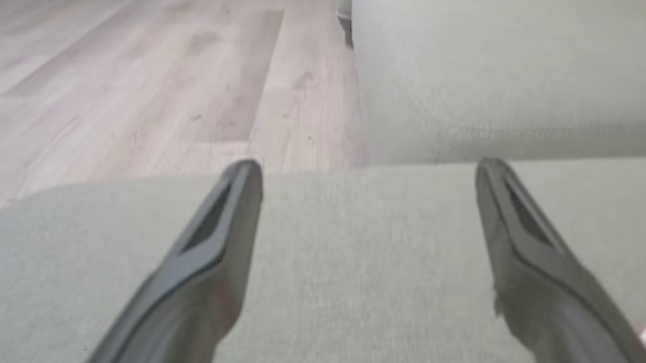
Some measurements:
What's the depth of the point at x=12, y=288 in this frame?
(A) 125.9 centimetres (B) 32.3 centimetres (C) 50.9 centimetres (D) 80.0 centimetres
B

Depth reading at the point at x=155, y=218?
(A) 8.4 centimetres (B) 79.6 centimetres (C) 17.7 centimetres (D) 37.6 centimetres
D

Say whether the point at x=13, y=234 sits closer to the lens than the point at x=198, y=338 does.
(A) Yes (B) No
B

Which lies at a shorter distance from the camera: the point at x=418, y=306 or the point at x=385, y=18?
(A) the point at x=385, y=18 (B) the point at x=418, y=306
B

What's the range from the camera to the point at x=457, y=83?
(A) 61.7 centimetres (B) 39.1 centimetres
A

